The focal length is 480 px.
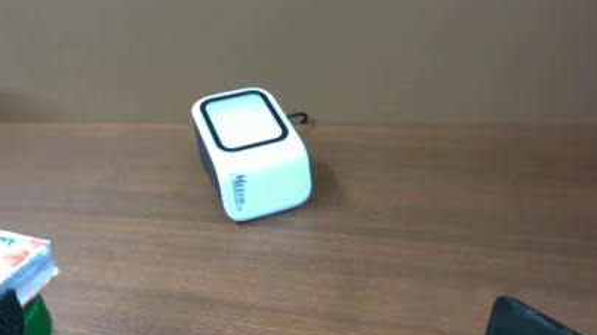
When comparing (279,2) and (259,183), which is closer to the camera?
(259,183)

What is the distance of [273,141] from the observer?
17.96 inches

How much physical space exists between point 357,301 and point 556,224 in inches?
7.67

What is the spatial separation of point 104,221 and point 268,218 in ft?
0.537

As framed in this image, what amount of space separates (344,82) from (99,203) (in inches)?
12.81

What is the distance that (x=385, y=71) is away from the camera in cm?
59.3

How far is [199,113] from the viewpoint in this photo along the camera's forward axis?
0.477 metres

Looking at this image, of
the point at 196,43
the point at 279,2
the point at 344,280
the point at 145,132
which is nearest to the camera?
the point at 344,280

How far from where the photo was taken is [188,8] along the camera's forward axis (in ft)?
1.925

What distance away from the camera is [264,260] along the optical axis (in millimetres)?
404

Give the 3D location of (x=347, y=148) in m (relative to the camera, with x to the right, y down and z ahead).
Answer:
(0.056, -0.023, 0.577)

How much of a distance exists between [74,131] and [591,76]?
664 millimetres

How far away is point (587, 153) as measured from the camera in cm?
53.5

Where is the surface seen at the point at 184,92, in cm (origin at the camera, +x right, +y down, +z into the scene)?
(-15.8, -10.4, 64.9)

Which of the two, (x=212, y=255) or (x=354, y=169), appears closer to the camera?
(x=212, y=255)

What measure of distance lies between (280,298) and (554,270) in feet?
0.677

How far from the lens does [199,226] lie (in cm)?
45.1

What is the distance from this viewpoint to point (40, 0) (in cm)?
61.0

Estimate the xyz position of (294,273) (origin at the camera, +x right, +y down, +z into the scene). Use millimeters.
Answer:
(-5, 84, 388)

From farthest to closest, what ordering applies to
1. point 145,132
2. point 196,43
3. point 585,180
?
point 145,132, point 196,43, point 585,180

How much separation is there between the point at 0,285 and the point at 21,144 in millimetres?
487

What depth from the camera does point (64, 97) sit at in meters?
0.681

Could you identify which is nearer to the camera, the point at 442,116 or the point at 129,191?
the point at 129,191
